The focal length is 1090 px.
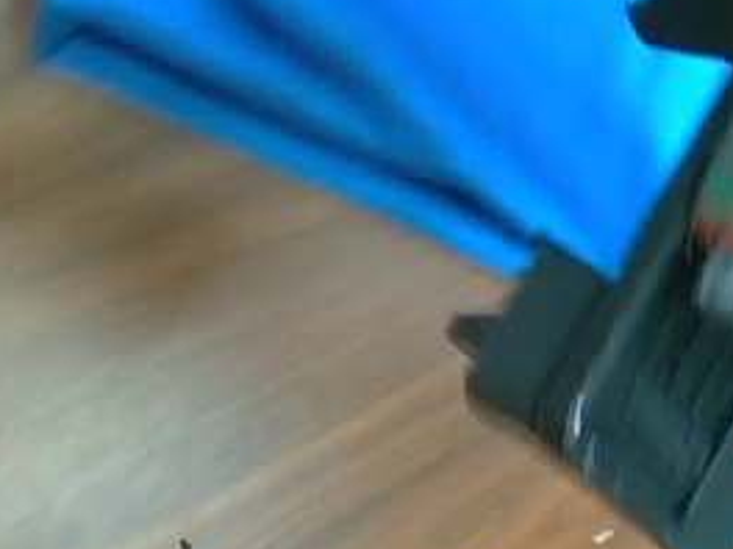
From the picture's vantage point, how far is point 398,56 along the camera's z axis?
305 millimetres

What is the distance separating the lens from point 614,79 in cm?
36.5

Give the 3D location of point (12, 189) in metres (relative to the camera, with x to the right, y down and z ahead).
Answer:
(-0.087, -0.020, 0.273)

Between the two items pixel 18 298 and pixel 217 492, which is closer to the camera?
pixel 18 298

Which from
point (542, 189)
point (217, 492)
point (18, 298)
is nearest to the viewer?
point (18, 298)

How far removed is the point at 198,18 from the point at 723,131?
0.16 metres

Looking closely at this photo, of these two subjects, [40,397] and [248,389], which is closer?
[40,397]

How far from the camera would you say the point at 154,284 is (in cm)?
29.3

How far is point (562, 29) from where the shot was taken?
35.5 centimetres

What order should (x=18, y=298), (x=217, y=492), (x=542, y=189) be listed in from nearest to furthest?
(x=18, y=298)
(x=217, y=492)
(x=542, y=189)

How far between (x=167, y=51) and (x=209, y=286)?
0.06 metres

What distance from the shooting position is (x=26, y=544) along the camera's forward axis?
277mm

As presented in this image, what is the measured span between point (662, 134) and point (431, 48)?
10.2 centimetres

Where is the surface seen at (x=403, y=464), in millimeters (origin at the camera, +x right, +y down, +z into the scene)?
(12, 60, 339)

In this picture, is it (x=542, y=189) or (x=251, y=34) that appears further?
(x=542, y=189)

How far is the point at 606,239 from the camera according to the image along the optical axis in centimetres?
35.0

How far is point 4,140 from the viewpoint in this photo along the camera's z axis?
0.891ft

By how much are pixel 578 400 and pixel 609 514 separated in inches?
10.66

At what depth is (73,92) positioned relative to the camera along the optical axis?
280mm

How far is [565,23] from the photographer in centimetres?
35.6

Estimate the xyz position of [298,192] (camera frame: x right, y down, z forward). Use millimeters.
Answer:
(-19, -23, 315)

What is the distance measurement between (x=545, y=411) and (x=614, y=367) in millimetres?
11

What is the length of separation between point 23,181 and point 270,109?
6.7 cm
